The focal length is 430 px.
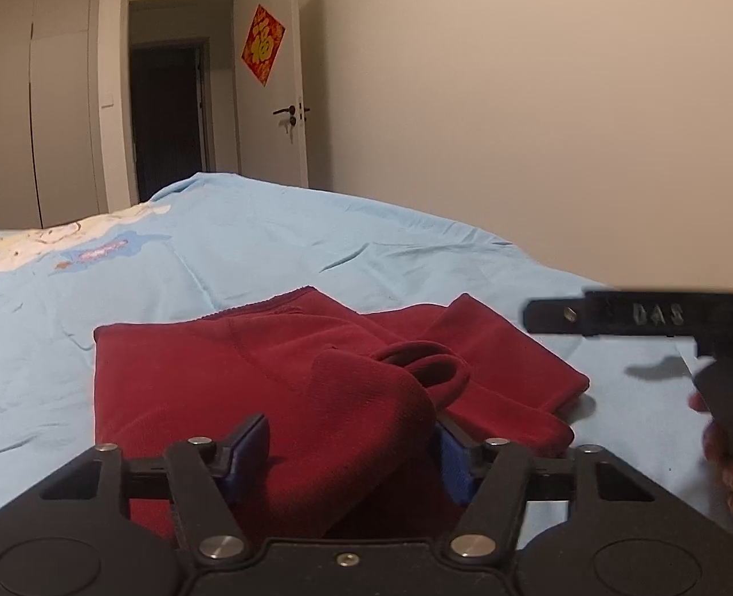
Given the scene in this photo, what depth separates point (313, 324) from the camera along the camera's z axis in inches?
12.11

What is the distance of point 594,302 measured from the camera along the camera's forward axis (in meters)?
0.172

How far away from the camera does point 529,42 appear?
1.334 meters

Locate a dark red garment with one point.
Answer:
(206, 378)

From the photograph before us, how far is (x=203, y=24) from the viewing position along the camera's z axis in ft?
11.067

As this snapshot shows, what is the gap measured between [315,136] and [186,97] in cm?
223.1

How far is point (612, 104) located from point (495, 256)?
1042 mm

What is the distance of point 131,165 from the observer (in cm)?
254.7

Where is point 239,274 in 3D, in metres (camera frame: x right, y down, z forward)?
(-0.167, -0.032, 0.549)

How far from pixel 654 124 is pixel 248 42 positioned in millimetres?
2510

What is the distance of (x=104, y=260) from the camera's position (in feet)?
2.315

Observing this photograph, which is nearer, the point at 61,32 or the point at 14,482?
the point at 14,482

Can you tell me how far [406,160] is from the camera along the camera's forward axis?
6.970ft

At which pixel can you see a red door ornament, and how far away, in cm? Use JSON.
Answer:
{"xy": [264, 44], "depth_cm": 233.0}

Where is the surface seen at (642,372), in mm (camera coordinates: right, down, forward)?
(222, 56, 289)

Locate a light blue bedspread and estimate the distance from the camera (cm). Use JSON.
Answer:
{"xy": [27, 337], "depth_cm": 39.8}

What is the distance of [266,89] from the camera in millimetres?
2436

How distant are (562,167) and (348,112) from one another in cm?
148.4

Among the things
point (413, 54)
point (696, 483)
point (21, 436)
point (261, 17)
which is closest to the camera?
point (696, 483)

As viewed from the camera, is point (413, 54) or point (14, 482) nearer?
point (14, 482)
